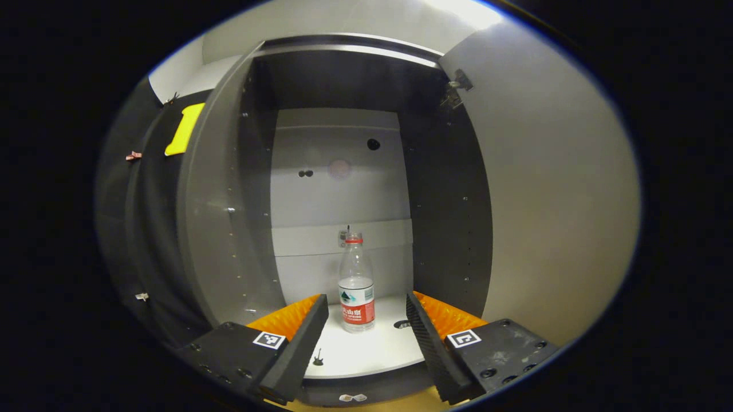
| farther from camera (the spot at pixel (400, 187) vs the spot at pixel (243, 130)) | the spot at pixel (400, 187) |
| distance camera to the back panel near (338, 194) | 44.7 centimeters |
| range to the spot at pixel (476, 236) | 25.2 centimeters |
